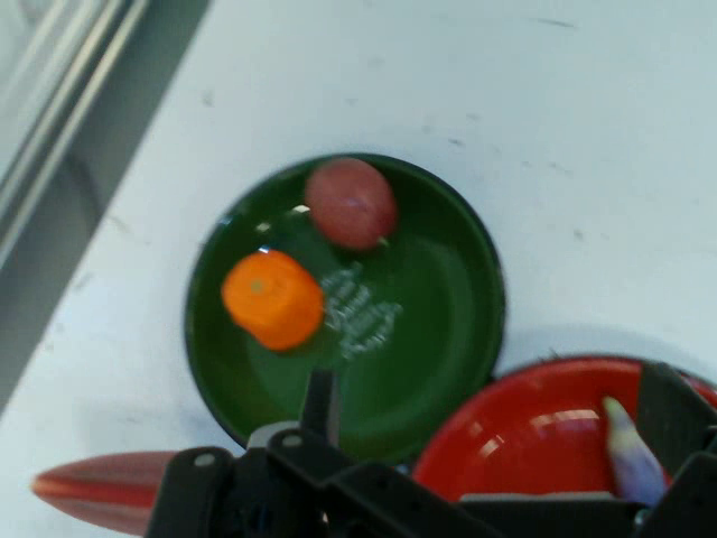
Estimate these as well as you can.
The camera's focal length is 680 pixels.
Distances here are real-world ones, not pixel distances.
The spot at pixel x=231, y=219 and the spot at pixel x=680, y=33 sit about 357 mm from each other.
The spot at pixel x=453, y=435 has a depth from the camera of 404 mm.
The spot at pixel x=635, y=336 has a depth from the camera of 433 mm.
